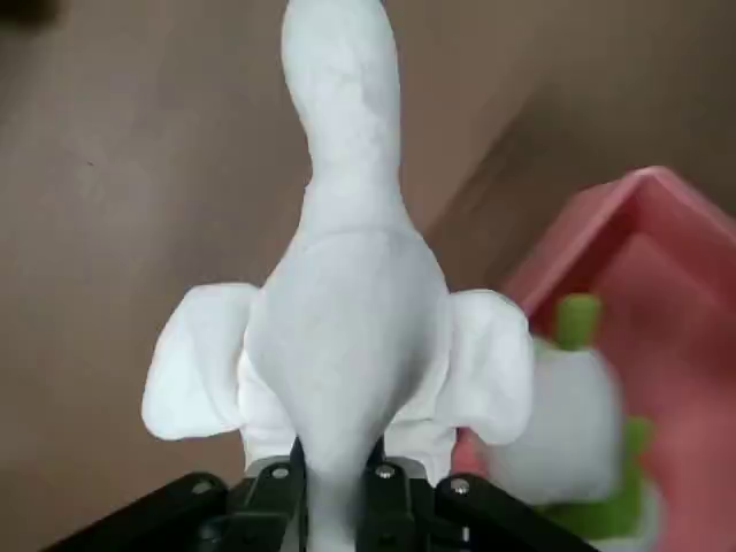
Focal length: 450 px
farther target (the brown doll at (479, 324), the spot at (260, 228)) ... Brown doll not visible
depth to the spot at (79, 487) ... 44.5 centimeters
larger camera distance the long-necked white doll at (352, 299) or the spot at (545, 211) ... The spot at (545, 211)
